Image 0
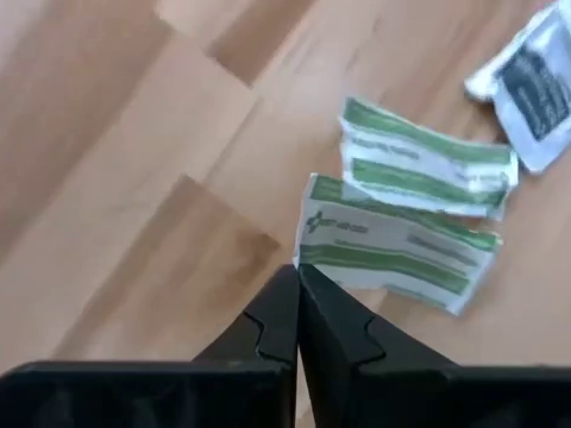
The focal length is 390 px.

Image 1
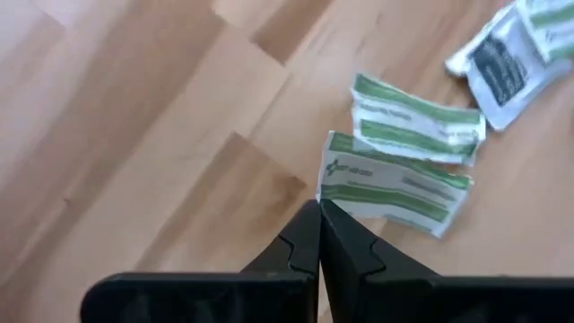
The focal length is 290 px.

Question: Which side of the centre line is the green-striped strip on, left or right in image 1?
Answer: right

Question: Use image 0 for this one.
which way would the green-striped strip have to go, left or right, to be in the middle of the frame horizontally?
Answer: left

